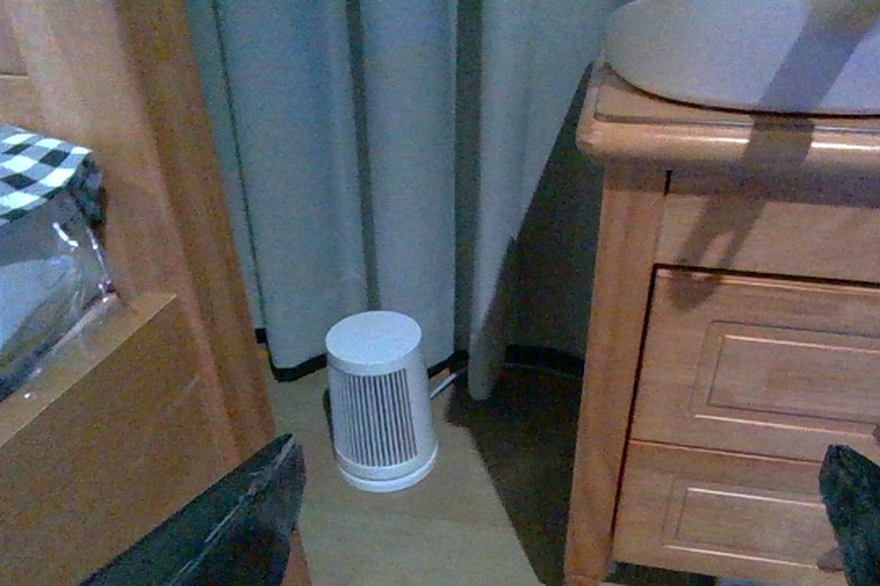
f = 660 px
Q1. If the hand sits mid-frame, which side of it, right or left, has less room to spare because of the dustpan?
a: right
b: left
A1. a

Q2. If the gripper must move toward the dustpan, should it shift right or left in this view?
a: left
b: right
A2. b

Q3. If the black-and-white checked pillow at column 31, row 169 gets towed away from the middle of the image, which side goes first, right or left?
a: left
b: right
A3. a

